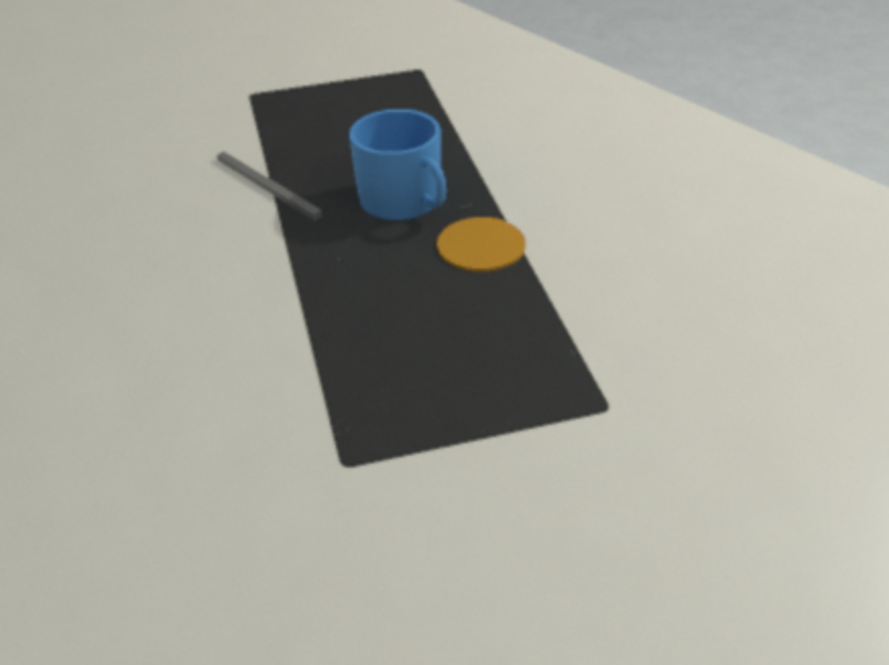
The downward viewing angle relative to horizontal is 40 deg.
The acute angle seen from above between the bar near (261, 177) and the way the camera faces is 42 deg.
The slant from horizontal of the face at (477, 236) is 0 deg.
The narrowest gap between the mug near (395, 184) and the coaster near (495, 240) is 2.2 centimetres.
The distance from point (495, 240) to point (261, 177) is 28.9 centimetres.
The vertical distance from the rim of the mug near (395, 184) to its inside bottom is 8.0 centimetres.
